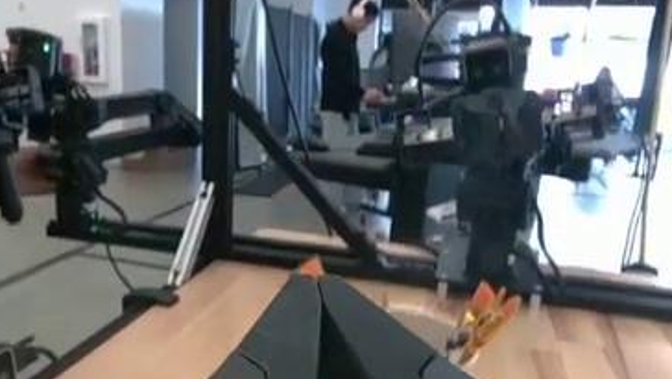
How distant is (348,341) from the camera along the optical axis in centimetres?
7.9

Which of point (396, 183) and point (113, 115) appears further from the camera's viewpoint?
point (396, 183)

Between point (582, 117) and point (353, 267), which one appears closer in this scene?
point (582, 117)

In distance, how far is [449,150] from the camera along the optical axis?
1.966ft

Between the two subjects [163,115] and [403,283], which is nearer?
[403,283]

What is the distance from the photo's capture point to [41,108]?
71.6 cm

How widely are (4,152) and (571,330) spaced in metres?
0.663

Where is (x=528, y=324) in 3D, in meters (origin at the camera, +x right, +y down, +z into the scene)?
(0.210, 0.149, 0.677)

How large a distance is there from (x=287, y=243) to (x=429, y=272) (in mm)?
202

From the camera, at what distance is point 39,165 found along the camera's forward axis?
0.821m

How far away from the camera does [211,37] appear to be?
74.9 cm

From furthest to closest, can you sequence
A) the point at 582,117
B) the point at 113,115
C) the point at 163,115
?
1. the point at 163,115
2. the point at 113,115
3. the point at 582,117

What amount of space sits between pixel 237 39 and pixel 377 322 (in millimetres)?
714

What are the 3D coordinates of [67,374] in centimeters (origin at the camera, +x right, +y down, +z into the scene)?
(-23.2, 15.9, 48.3)

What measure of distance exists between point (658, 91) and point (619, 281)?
2.707ft

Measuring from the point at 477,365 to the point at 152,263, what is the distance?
0.471m

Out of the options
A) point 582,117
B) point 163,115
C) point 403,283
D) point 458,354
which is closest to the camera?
point 458,354

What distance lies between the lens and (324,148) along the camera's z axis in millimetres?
1423

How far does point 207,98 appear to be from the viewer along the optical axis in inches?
30.10

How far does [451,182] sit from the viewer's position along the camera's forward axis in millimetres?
1308

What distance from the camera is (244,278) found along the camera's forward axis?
0.753m

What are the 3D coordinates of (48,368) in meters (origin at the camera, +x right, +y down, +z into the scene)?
(-0.250, 0.156, 0.486)

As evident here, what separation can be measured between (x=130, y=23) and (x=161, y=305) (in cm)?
522.3
